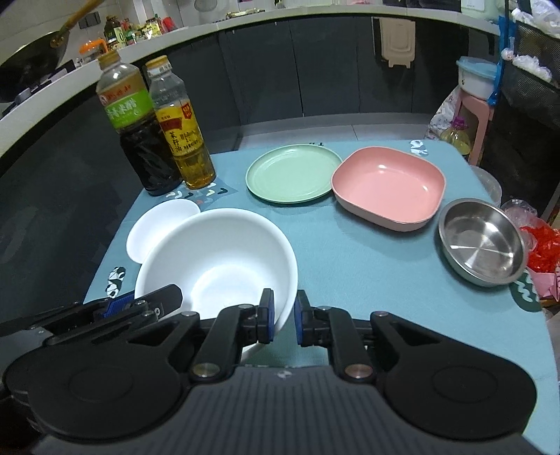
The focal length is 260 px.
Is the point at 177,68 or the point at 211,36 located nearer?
the point at 177,68

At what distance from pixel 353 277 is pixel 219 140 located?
115.4 cm

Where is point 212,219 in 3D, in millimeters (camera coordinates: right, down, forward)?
(-50, -9, 179)

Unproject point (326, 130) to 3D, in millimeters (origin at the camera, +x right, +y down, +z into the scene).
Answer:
(276, -648, 1546)

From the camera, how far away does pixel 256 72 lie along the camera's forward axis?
4.260 ft

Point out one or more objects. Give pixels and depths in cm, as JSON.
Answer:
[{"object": "pink stool", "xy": [481, 129], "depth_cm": 78.6}, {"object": "pink square dish", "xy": [389, 184], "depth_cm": 34.7}, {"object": "blue tablecloth", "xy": [368, 266], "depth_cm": 27.2}, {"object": "steel bowl", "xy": [481, 240], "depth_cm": 26.0}, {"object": "green plate", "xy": [293, 173], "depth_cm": 39.9}]

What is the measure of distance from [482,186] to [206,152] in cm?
45.4

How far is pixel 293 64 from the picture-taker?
1255 mm

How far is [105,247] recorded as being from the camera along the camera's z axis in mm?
480

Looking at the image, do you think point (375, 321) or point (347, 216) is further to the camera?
point (347, 216)

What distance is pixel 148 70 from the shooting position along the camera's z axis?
27.6 centimetres

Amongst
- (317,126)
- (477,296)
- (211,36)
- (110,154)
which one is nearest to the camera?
(477,296)

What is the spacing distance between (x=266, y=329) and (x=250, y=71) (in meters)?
1.55

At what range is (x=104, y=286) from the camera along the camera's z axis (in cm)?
31.0

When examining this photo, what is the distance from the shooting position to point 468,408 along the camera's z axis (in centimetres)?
3.5

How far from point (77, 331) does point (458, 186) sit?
45.7 centimetres

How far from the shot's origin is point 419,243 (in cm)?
27.9

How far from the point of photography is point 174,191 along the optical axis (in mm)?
428
